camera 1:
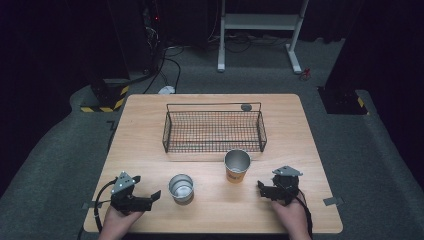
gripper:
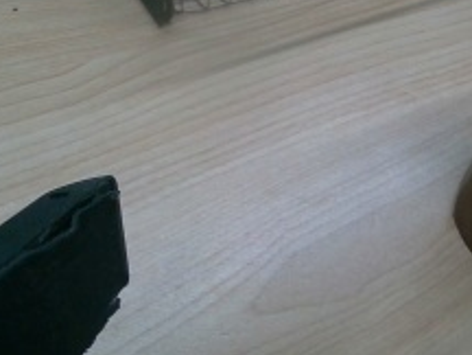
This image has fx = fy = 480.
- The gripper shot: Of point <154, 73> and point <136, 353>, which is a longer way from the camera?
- Point <154, 73>
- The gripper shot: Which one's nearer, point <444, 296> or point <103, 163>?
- Point <444, 296>
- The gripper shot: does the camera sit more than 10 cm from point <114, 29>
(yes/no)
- Yes
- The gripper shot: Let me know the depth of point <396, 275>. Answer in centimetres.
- Approx. 15.6 cm
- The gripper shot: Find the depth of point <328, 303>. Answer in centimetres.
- Approx. 15.0 cm
